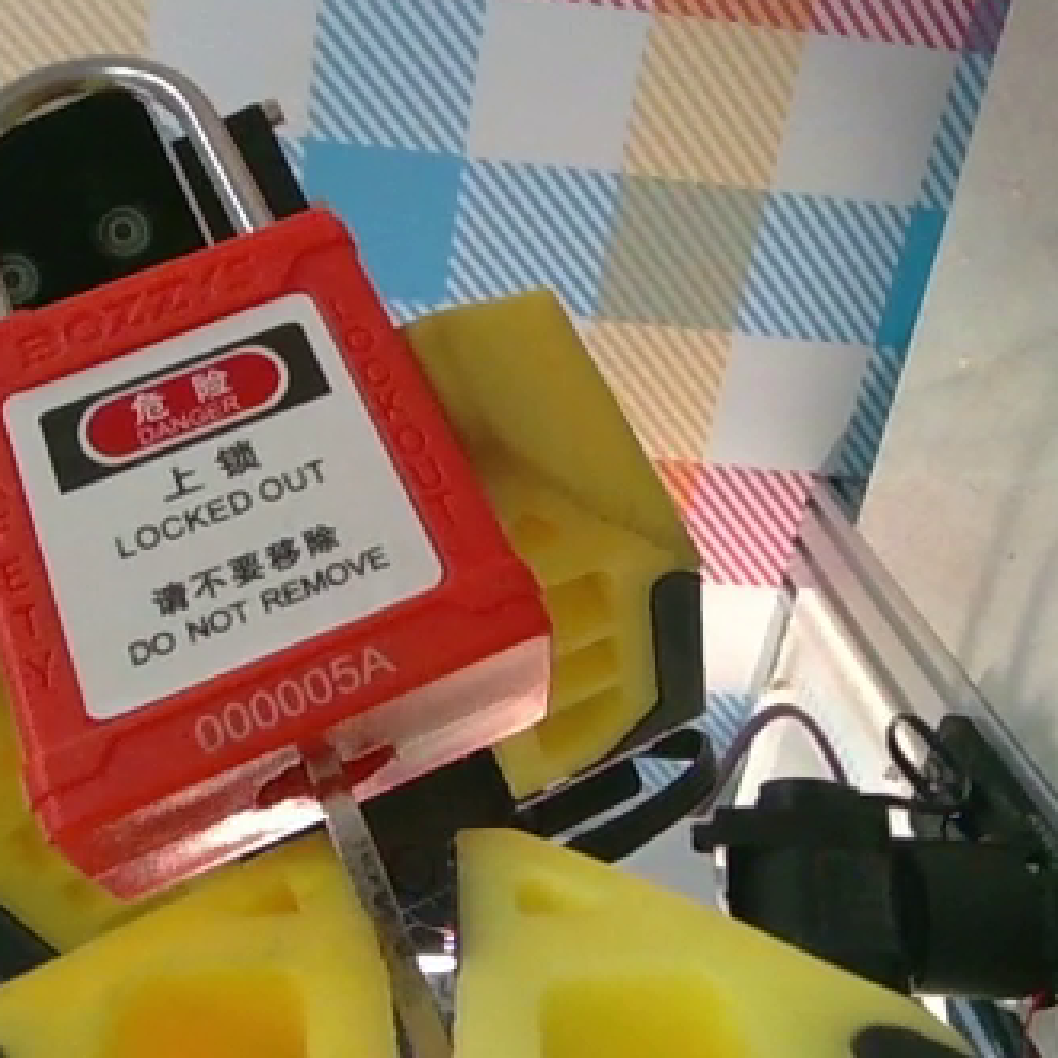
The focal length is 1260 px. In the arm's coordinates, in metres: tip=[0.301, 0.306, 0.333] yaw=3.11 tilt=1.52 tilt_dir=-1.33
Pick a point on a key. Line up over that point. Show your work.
Key: pixel (369, 883)
Going straight down, the gripper lands at: (423, 896)
Gap right in the picture ≈ 0.010 m (measured in the arm's xy plane; from this camera angle, the point appears left of the landing spot)
Gap up in the picture ≈ -0.005 m
Picture right, in the arm's axes = (cos(yaw), sin(yaw)) = (cos(3.11), sin(3.11)) = (-1.000, 0.032)
Picture up, in the arm's axes = (-sin(yaw), cos(yaw)) = (-0.032, -1.000)
Move = gap right × picture right + gap up × picture up = 0.010 × (-1.000, 0.032) + (-0.005) × (-0.032, -1.000) = (-0.010, 0.005) m
Target = tip + move = (0.301, 0.306) + (-0.010, 0.005) = (0.291, 0.311) m
Length of the move = √((-0.010)² + 0.005²) = 0.011 m
Lined up before moving (within 0.02 m)? 0.011 < 0.02, so yes
